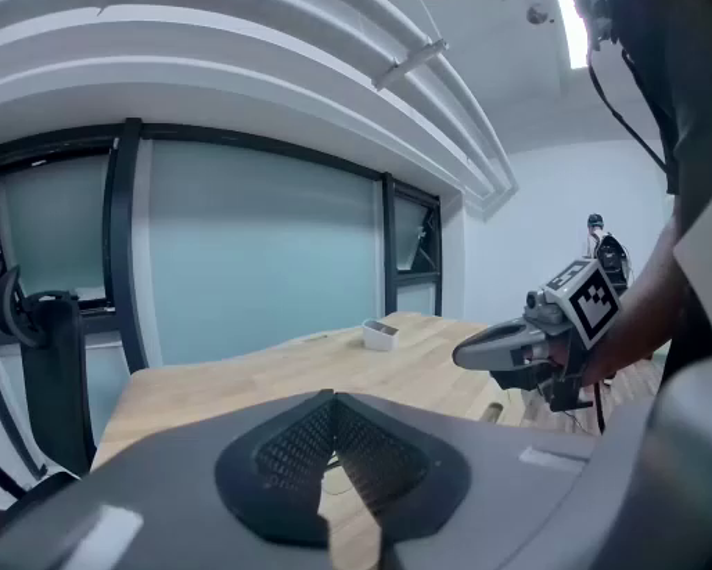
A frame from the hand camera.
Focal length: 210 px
Please determine whether point x=215, y=262 is closer to the camera than the box near x=381, y=334. Return a boolean.
False
Work out how far point x=441, y=132 is from the camera's viewpoint. Use centimeters. Roughly is fine. Leave out the unit.
148
